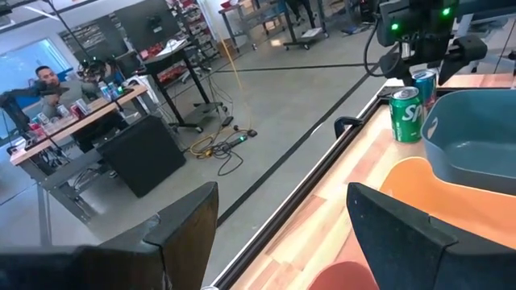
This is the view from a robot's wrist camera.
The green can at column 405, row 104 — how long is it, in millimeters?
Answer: 127 mm
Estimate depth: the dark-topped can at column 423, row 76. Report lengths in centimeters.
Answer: 57.3 cm
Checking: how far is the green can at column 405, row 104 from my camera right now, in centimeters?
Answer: 55.4 cm
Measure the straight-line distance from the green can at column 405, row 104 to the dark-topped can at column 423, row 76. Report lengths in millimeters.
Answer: 83 mm
